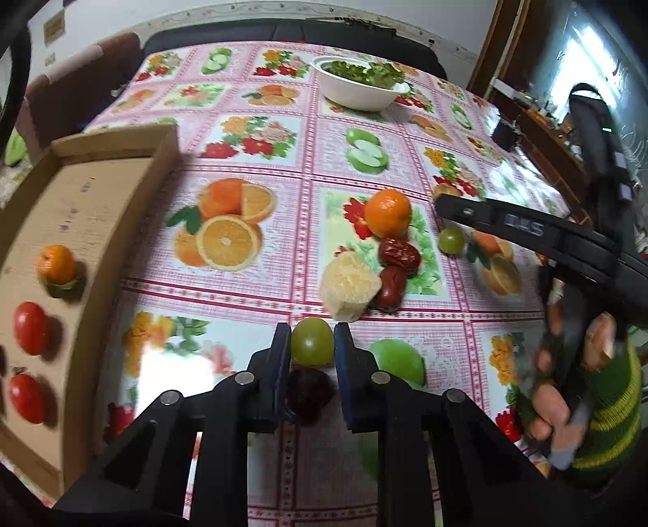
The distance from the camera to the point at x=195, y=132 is 23.2 cm.
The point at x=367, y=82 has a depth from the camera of 28.1 cm.
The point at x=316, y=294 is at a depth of 15.3 cm.
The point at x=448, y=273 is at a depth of 17.6 cm.
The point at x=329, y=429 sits 11.0 cm from the camera.
